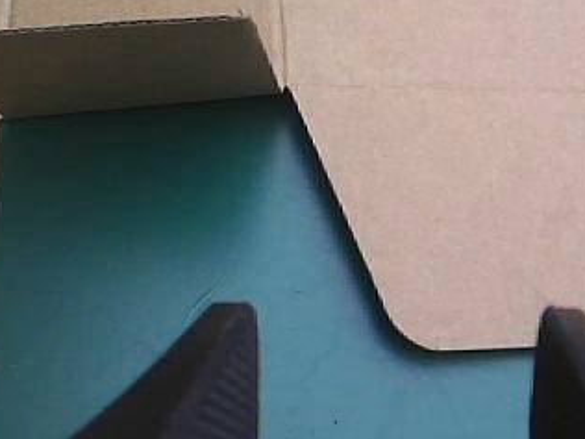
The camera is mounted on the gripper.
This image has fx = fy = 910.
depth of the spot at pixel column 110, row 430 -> 0.091m.
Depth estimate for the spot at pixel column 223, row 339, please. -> 0.107m.
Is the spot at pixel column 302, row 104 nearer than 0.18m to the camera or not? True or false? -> False.
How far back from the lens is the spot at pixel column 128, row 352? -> 0.309m.
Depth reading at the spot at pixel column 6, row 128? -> 0.338m.
